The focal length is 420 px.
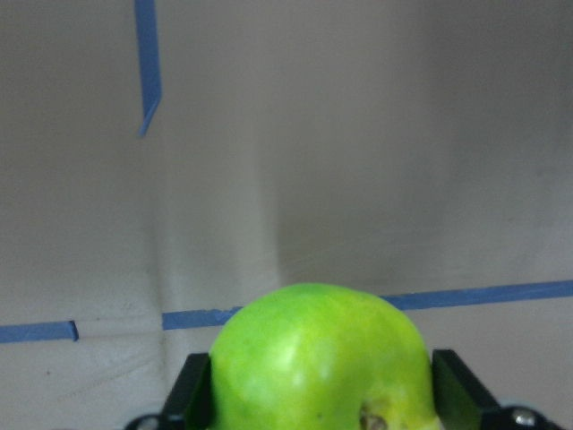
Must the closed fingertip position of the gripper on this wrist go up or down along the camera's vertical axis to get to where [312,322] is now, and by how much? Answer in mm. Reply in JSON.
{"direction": "up", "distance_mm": 23}

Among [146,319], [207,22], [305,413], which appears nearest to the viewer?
[305,413]

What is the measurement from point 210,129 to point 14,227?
0.114 metres

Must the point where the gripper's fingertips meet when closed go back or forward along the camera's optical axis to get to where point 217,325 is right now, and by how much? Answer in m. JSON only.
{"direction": "forward", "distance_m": 0.071}

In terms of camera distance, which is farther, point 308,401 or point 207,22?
point 207,22

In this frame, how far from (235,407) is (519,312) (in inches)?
7.45

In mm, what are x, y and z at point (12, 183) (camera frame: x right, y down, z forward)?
(-141, -16, 212)

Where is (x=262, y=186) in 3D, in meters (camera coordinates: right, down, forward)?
(-0.014, -0.015, 0.221)

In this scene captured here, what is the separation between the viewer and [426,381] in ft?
0.465

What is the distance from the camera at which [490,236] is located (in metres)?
0.233

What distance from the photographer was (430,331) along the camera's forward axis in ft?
0.788

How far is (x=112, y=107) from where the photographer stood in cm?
20.9

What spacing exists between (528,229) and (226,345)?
185 millimetres

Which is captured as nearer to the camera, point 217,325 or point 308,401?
point 308,401

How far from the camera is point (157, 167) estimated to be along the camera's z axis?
0.216 metres

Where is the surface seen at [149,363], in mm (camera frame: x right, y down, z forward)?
(-78, 83, 232)

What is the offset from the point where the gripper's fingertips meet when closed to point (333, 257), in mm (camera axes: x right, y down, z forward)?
(13, -34, 69)

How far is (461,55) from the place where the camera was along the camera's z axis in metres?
0.217

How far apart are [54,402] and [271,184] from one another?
0.173 metres

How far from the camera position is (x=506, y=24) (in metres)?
0.216

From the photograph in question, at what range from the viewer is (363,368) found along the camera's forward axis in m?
0.129

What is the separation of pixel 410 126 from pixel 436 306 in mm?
103

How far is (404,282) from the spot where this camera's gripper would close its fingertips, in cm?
9.3

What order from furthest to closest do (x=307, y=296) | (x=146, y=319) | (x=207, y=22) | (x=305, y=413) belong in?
(x=146, y=319)
(x=207, y=22)
(x=307, y=296)
(x=305, y=413)

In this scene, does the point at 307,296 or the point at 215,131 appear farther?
the point at 215,131

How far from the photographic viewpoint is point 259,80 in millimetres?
212

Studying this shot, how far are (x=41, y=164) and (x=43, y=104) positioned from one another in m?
0.030
